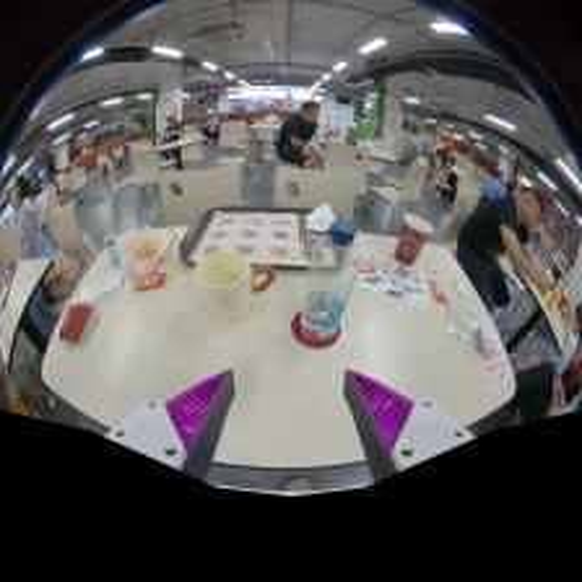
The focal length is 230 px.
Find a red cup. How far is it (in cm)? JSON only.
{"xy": [414, 232], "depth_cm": 49.5}
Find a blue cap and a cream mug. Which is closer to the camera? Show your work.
Blue cap: pixel (341, 232), depth ≈ 22.5 cm
Cream mug: pixel (224, 279), depth ≈ 41.0 cm
Depths: 22.5 < 41.0
Closer: blue cap
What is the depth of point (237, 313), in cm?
38.5
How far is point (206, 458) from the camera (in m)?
0.073
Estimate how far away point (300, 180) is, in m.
0.764
